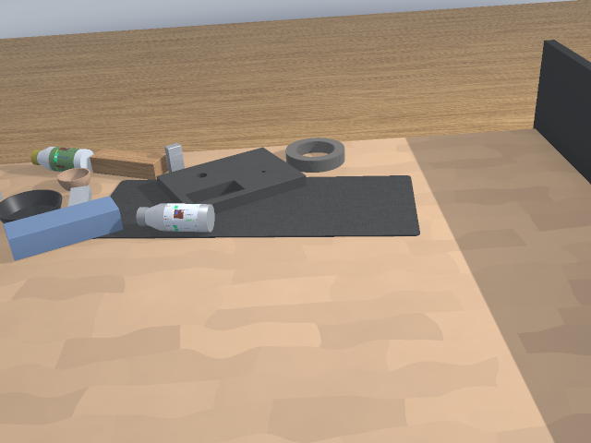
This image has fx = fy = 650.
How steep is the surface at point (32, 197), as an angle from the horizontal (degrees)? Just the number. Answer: 68
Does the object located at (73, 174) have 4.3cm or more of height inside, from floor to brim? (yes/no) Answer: No.
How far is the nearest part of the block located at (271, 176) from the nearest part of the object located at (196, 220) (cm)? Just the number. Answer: 0.6
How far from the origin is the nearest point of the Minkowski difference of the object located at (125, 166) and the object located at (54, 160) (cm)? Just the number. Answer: 0.6
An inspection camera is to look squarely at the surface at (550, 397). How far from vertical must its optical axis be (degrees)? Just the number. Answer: 0
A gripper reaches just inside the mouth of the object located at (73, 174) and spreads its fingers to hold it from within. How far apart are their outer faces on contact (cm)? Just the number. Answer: 5.3
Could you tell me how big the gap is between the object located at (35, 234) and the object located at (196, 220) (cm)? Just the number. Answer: 3.0
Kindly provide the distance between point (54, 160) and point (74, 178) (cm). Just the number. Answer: 6.2
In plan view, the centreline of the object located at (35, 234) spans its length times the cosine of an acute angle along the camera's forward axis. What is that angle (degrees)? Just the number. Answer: 63
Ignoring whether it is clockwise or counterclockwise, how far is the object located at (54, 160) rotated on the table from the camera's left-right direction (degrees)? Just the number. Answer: 18
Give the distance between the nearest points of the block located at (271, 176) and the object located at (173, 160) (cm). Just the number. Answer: 3.5
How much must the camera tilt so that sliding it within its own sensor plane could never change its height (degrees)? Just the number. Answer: 61
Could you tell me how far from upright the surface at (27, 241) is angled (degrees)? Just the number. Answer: 0
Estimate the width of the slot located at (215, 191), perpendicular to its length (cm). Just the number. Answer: 4.4
